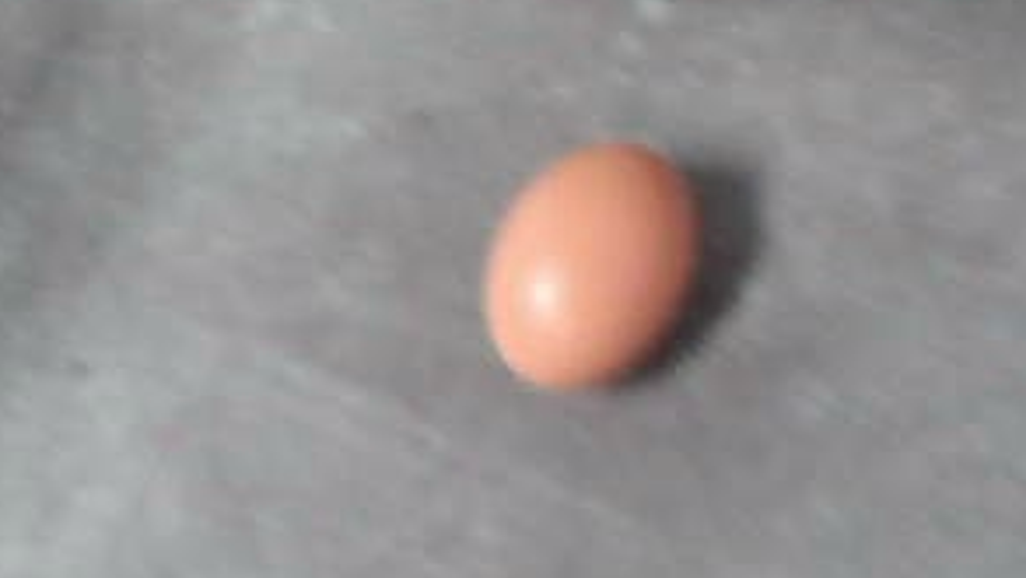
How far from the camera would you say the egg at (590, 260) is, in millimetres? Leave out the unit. 344
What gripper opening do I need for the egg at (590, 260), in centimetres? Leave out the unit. 4.6
